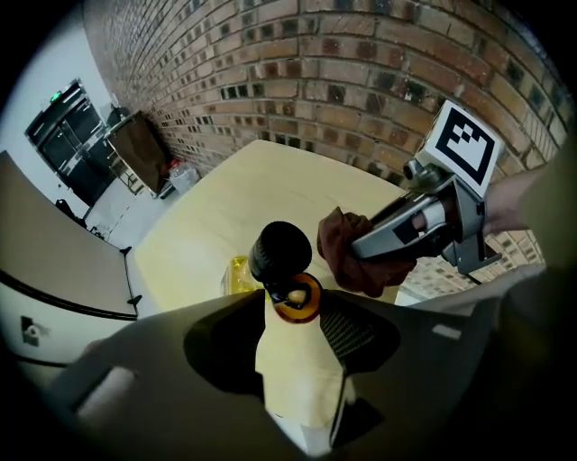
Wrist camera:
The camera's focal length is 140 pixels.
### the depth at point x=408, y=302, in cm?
Approx. 60.3 centimetres.

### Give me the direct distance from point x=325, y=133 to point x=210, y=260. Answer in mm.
Approx. 461 millimetres.

